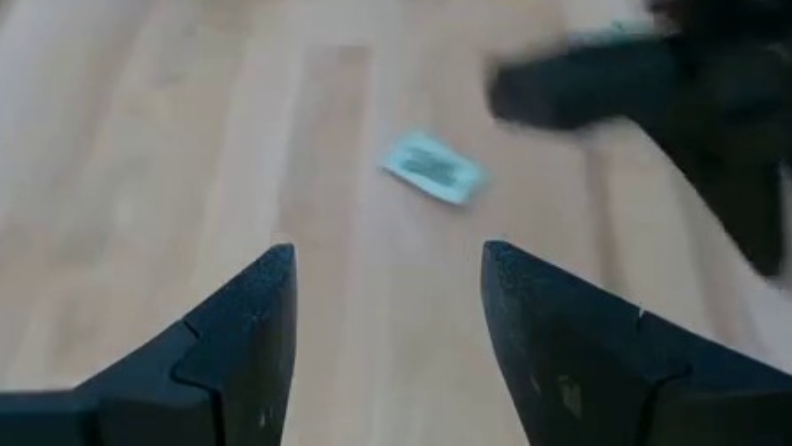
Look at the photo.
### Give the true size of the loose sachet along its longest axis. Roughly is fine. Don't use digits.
six centimetres

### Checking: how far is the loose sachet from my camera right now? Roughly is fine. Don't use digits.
thirty-six centimetres

